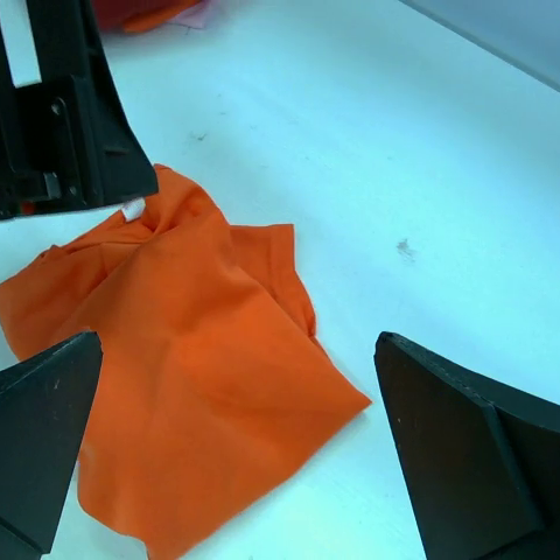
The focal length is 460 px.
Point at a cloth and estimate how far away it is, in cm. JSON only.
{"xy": [222, 393], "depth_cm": 26.8}
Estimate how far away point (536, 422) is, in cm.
7.2
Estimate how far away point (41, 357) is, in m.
0.118
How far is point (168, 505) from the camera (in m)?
0.254
